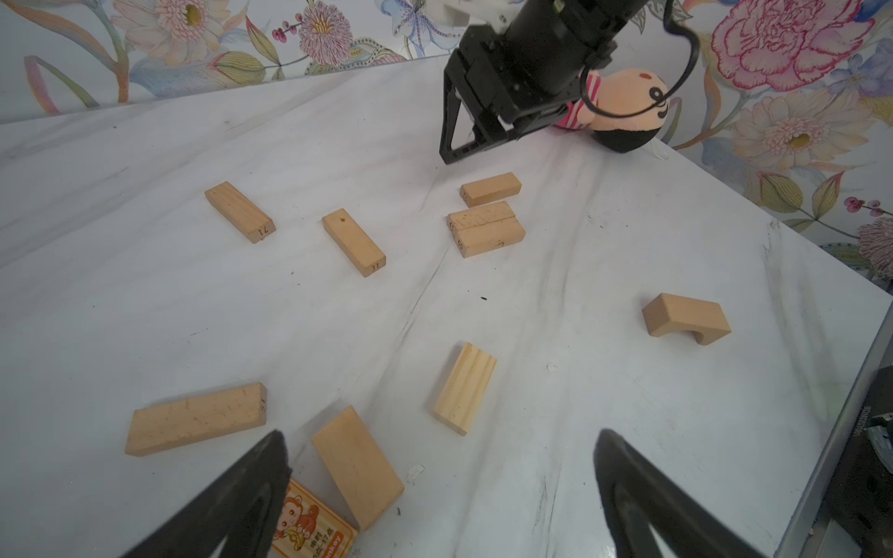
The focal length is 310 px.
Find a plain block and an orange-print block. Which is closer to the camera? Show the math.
Plain block: at (193, 419), depth: about 20.6 cm
Orange-print block: at (314, 533), depth: about 18.1 cm
Compare the depths: 18.1 < 20.6
Closer: orange-print block
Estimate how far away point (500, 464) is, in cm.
22.8
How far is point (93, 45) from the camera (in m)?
0.39
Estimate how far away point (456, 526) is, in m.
0.20
